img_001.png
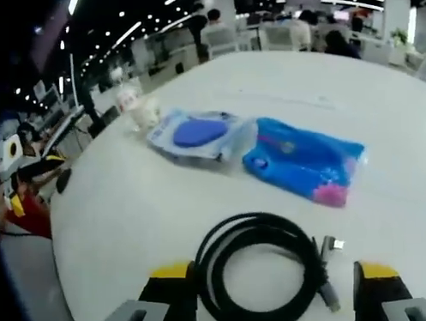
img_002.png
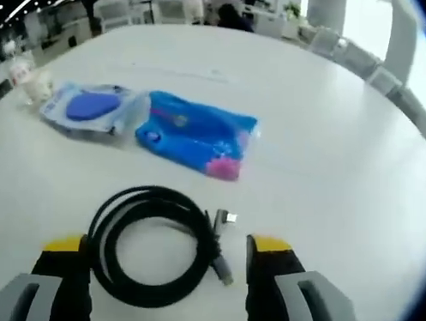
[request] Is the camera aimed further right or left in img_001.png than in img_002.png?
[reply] left
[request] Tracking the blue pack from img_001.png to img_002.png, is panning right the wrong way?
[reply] yes
